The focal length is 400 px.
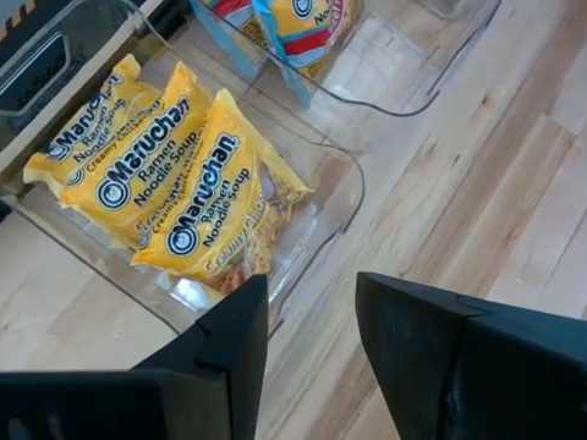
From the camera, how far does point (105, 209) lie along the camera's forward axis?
27.6 centimetres

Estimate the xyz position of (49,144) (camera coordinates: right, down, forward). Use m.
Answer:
(-0.216, -0.067, 0.338)

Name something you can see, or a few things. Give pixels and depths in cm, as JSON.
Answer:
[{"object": "yellow bin", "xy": [62, 72], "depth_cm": 31.8}]

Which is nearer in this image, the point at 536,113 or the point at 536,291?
the point at 536,291

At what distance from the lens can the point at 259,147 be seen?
1.047 feet

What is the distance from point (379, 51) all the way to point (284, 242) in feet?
0.76

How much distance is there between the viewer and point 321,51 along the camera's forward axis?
0.36 metres

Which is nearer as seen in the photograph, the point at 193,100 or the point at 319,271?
the point at 193,100

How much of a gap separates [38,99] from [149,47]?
0.404 ft

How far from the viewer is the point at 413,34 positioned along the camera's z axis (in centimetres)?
43.9

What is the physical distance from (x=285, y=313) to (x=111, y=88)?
0.25 meters

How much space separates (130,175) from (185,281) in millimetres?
114

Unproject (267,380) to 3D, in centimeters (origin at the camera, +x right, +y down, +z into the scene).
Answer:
(-2.4, 14.0, 34.2)

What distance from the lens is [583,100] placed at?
447 mm

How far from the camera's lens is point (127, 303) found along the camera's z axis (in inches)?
13.37

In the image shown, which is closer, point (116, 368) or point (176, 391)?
point (176, 391)

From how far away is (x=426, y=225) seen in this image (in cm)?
39.2

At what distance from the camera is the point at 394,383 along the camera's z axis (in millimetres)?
82
